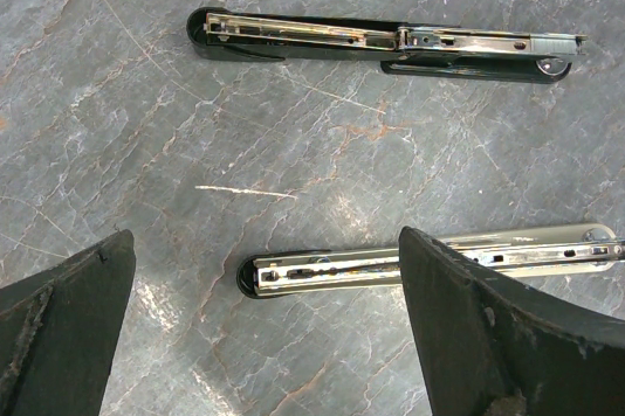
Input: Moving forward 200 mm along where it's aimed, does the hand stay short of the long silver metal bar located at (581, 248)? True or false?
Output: False
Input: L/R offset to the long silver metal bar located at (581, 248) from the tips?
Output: Right: 219 mm
